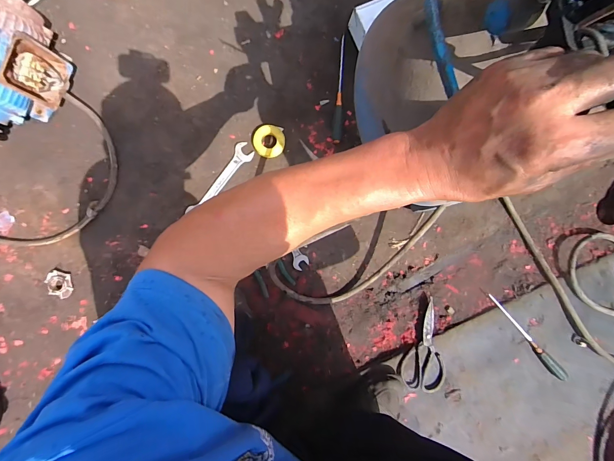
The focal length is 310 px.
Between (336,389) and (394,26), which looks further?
(336,389)

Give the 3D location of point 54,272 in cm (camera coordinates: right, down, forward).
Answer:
(-55.3, 9.2, 65.4)

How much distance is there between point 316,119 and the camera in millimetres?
732

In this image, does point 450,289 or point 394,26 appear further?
point 450,289

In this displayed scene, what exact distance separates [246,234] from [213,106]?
0.554m

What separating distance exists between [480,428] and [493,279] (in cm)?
34.3

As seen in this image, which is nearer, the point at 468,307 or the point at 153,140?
the point at 153,140

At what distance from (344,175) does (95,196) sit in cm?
66.0

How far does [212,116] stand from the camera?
0.706 metres

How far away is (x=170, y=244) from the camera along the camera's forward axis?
0.278 meters

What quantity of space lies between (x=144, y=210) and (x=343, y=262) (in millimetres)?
467

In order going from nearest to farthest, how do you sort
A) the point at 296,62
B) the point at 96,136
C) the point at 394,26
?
1. the point at 394,26
2. the point at 96,136
3. the point at 296,62

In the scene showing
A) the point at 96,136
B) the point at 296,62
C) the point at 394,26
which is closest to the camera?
the point at 394,26

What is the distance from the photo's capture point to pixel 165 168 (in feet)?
2.253

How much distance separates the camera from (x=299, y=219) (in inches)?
10.23

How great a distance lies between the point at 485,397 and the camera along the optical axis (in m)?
0.739

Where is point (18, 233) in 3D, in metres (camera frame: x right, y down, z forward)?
(-0.641, 0.006, 0.657)

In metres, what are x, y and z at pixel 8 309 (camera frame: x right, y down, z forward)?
(-0.641, 0.169, 0.639)

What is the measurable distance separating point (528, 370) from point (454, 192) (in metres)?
0.767

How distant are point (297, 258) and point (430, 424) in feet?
1.588

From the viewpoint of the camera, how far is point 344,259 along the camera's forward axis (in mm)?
716

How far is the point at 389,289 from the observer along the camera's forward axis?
0.742 metres

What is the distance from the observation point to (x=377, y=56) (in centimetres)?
42.0
